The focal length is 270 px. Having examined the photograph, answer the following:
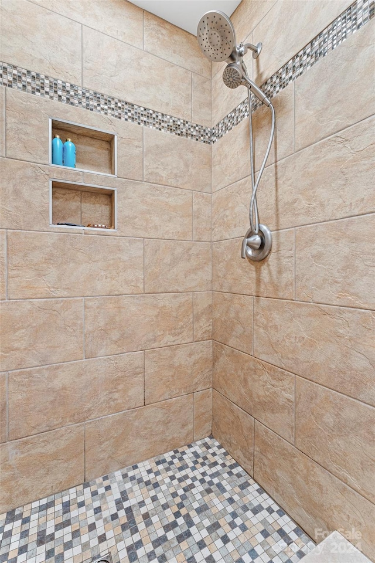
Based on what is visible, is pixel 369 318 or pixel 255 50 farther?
pixel 255 50

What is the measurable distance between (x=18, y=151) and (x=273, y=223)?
3.63 ft

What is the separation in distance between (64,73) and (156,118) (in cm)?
45

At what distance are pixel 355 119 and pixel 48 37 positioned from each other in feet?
4.22

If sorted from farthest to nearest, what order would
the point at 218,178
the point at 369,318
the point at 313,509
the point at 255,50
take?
the point at 218,178
the point at 255,50
the point at 313,509
the point at 369,318

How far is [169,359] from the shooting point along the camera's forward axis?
146cm

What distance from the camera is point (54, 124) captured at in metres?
1.20

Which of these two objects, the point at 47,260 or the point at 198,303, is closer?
the point at 47,260

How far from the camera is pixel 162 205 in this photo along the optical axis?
142 cm

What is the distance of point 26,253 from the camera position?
1124 millimetres

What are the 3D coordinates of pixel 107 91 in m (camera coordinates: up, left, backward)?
(0.91, 0.38, -1.28)

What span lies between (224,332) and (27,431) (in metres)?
1.02

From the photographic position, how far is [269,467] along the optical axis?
1.19 metres

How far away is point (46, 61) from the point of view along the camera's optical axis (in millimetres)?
1152

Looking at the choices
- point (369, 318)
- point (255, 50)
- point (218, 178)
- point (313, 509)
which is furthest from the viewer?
point (218, 178)

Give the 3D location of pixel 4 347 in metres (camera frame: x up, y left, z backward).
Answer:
(-0.27, 0.75, -1.10)

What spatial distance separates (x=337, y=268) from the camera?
35.8 inches

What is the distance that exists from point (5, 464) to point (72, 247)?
94 cm

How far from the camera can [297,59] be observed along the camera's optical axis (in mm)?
1050

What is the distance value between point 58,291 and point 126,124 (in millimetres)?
874

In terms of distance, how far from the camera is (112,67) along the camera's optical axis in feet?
4.24

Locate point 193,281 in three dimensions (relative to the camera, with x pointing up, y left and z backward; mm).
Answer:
(-2, -32, -1527)
